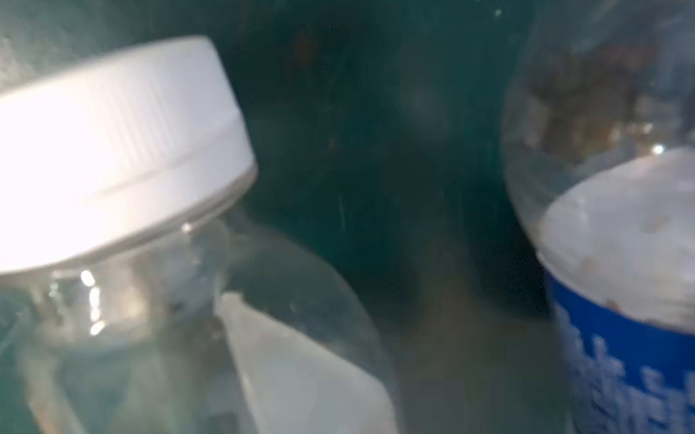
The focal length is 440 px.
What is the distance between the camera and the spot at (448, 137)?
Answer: 102 millimetres
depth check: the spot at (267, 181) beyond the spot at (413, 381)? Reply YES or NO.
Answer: NO
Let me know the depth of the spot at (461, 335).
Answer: 119 millimetres
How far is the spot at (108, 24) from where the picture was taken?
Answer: 85 millimetres
